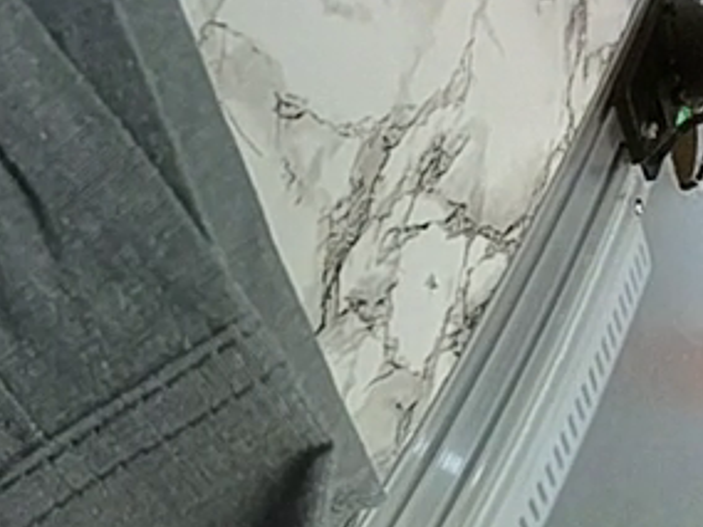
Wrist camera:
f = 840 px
(1) Give the depth of the surface at (533,288) relative to the camera.
[A] 1.508 m [B] 0.375 m [C] 0.187 m [D] 0.751 m
Solution: B
(2) Can you tell how far the surface at (563,206) is from the camera?
[A] 0.396 m [B] 0.768 m
Solution: A
(3) From where this photo was taken, how far away is the surface at (424,300)?
[A] 0.095 m [B] 0.053 m [C] 0.171 m [D] 0.307 m
Solution: D
(4) How far back from the lens is the surface at (672,513)?
[A] 0.568 m [B] 1.023 m [C] 0.316 m [D] 1.841 m
Solution: A
